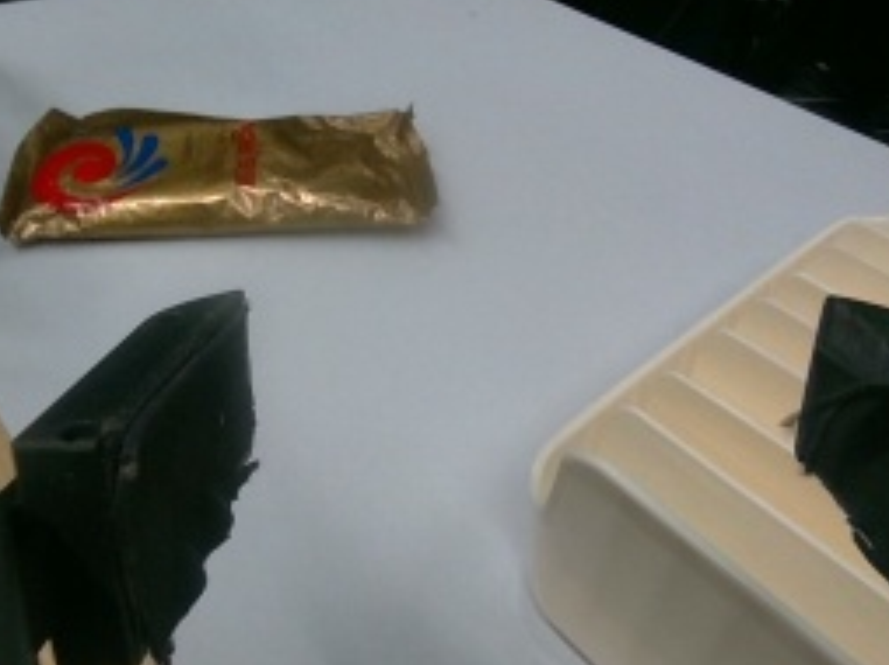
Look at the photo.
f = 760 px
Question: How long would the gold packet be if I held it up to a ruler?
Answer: It comes to about 0.195 m.

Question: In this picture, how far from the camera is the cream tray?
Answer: Roughly 0.152 m.

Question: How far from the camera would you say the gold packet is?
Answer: Around 0.347 m.

